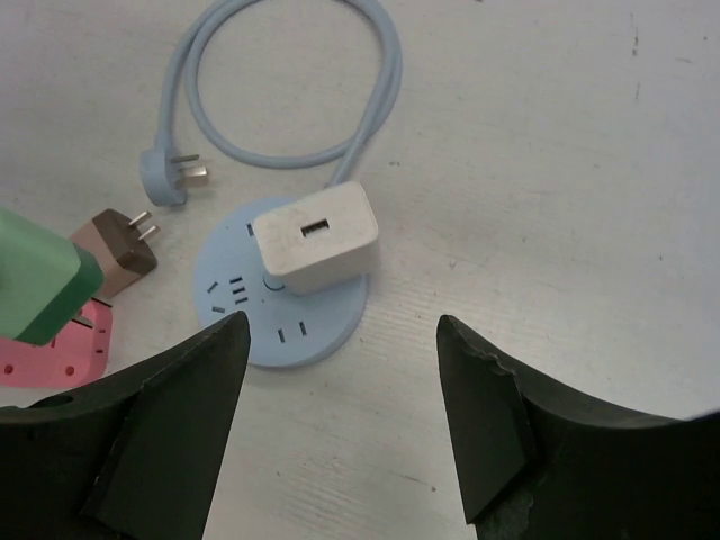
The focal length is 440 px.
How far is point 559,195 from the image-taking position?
0.279 metres

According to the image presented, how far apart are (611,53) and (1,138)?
1.442ft

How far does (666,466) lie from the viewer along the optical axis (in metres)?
0.044

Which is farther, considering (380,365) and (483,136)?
(483,136)

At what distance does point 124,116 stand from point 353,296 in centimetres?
22.2

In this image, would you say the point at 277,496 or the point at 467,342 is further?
the point at 277,496

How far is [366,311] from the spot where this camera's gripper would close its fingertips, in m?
0.125

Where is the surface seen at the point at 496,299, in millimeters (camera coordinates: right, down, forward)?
(83, 14, 269)

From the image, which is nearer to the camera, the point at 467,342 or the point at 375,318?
the point at 467,342

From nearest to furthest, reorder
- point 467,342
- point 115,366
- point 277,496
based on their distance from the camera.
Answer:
point 467,342 → point 277,496 → point 115,366

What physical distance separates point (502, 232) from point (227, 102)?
0.691 feet

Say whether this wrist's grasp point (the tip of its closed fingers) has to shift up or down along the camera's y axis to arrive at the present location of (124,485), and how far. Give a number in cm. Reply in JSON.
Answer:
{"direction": "down", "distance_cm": 1.8}

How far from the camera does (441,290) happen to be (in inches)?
10.73

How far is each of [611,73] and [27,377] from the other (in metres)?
0.423

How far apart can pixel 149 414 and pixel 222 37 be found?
0.324m

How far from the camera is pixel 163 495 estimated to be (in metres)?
0.088

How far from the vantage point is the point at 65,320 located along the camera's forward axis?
0.590ft

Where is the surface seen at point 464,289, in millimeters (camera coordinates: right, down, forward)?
(64, 8, 272)

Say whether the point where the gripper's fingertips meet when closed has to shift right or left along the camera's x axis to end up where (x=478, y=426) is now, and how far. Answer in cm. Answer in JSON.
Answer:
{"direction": "right", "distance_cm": 3.3}

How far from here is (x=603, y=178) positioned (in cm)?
27.9

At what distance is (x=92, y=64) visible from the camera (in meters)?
0.329

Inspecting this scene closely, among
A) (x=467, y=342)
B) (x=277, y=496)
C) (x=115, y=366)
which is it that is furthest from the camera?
(x=115, y=366)

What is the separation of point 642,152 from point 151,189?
0.312 meters

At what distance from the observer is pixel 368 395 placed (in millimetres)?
263

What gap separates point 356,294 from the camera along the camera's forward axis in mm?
246

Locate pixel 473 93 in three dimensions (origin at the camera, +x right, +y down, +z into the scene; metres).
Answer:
(0.077, -0.125, 0.299)

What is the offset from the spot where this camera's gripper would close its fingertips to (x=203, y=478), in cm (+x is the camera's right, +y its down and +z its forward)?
(-3.3, 3.4, -3.9)
